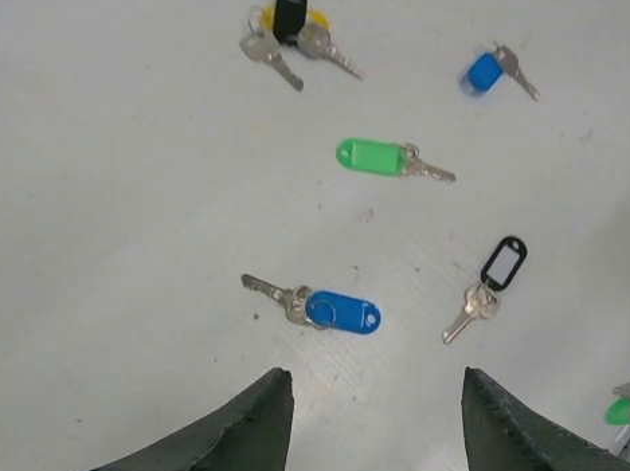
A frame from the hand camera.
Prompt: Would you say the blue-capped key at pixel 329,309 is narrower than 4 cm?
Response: yes

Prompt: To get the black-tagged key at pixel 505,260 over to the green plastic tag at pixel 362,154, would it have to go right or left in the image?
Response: left

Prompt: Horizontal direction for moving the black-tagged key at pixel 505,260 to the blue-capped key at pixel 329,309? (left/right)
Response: left

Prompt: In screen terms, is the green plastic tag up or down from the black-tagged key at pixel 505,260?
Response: up

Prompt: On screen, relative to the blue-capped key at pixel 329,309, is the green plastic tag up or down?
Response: up

